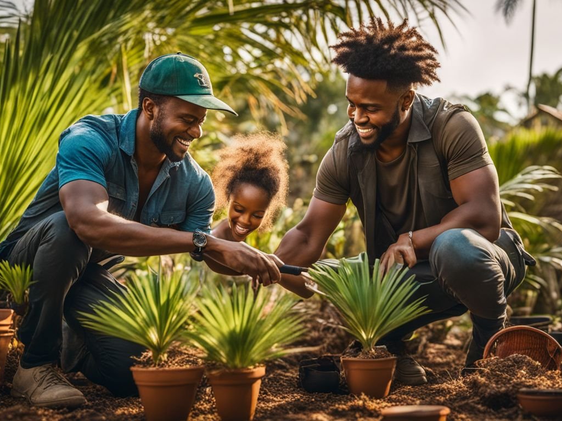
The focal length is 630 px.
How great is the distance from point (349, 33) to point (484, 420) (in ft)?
6.92

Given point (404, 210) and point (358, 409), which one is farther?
point (404, 210)

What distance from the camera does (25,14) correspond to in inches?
179

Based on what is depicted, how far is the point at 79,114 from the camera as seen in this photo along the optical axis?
4160mm

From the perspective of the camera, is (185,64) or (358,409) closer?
(358,409)

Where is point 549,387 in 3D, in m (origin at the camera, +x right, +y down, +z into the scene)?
(0.98, 0.65, 2.32)

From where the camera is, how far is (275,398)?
2.74 metres

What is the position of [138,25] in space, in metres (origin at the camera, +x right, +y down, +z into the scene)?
(-1.03, -1.34, 4.53)

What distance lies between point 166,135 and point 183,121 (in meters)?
0.11

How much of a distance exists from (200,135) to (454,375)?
188 cm

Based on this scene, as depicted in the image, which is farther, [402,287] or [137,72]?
[137,72]

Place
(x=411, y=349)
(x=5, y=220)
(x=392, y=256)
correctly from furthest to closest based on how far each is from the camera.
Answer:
(x=411, y=349), (x=5, y=220), (x=392, y=256)

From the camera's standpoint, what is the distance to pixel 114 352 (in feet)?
9.73

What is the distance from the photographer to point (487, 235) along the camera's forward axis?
10.1ft

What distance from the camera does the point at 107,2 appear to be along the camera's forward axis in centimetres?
427

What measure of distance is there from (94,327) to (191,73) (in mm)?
1376

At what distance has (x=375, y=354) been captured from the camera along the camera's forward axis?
2.52m

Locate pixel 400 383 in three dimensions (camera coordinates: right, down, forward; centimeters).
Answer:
(59, 86, 312)

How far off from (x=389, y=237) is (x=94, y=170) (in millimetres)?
1625

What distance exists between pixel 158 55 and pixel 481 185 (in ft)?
9.34

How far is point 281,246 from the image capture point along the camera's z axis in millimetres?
3417

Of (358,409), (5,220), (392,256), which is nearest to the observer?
(358,409)

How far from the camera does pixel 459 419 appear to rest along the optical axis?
2.18m
